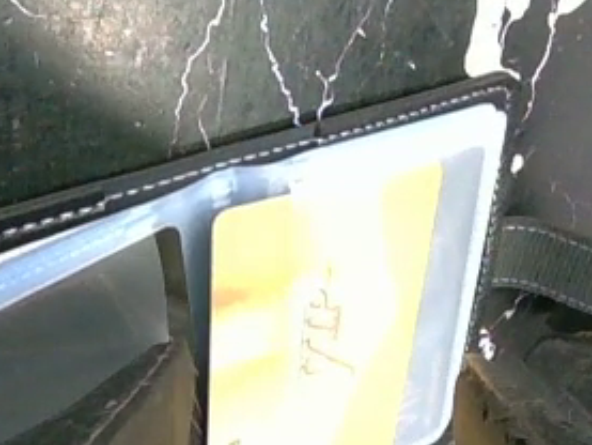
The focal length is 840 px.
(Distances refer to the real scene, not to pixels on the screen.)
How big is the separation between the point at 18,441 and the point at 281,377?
81mm

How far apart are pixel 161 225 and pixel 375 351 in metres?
0.06

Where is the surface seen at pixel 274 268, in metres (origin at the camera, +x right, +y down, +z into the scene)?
(-0.004, 0.009, 0.161)

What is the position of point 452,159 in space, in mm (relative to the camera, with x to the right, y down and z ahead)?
(33, -13, 177)

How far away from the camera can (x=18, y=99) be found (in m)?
0.13

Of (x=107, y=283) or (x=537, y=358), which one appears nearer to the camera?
(x=107, y=283)

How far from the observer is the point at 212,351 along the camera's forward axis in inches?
6.35

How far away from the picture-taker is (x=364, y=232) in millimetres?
169

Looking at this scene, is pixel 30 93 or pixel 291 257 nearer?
pixel 30 93

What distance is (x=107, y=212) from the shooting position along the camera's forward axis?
5.64 inches

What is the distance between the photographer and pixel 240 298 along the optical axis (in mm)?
160

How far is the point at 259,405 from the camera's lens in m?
0.17

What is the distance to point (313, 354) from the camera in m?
0.18

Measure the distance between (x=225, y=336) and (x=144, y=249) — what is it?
25mm

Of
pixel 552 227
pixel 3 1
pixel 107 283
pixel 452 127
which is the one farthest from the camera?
pixel 552 227

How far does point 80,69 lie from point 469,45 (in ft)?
0.28

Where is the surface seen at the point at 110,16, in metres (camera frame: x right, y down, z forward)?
(-0.028, -0.032, 0.131)

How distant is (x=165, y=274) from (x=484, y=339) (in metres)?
0.12

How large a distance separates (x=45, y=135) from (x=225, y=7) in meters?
0.04

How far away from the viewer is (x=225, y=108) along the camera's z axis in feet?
0.50

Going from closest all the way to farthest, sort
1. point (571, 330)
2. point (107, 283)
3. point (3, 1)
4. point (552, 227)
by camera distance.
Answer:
point (3, 1)
point (107, 283)
point (552, 227)
point (571, 330)

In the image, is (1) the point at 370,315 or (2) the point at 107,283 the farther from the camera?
(1) the point at 370,315

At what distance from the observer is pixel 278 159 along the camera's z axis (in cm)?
15.7
